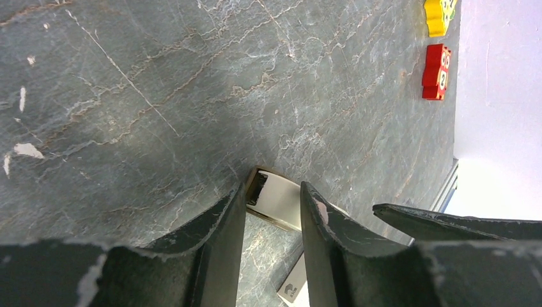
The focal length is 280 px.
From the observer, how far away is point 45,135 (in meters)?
0.096

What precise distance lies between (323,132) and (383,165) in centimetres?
13.1

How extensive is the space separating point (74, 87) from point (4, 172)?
1.40 inches

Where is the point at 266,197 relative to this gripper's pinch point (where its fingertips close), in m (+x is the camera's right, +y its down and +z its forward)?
(-0.003, 0.005, 0.003)

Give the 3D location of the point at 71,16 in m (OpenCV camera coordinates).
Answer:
(-0.072, -0.048, 0.096)

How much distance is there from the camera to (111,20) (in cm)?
10.5

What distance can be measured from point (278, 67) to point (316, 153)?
7.4 centimetres

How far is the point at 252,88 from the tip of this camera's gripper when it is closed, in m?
0.059

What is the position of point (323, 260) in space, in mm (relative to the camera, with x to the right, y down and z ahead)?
(12, 28, 72)

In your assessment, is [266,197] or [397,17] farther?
[397,17]

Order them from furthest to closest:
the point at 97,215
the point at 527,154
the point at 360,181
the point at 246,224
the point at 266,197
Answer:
the point at 527,154
the point at 360,181
the point at 246,224
the point at 266,197
the point at 97,215

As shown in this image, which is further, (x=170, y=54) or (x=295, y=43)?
(x=295, y=43)

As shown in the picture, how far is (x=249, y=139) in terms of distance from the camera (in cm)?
16.5

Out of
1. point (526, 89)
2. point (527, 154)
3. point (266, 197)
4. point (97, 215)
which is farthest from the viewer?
point (527, 154)

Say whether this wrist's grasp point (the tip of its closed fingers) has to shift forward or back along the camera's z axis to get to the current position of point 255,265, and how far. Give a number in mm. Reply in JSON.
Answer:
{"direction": "forward", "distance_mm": 35}

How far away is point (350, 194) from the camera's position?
0.266m

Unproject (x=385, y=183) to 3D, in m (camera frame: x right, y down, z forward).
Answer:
(0.129, 0.035, 0.324)

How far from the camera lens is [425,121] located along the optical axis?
1.320ft

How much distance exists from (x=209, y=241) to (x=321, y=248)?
0.031 m

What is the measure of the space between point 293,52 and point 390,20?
0.154 meters

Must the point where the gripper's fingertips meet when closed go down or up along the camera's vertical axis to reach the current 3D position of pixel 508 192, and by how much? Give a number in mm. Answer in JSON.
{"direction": "down", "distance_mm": 61}

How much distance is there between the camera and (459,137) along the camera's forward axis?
0.574m

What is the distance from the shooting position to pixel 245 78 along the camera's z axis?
155 mm

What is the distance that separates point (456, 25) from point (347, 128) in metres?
0.362

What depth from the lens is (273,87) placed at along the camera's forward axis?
0.564 ft

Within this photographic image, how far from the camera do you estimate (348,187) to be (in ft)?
0.857

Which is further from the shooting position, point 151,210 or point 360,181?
point 360,181
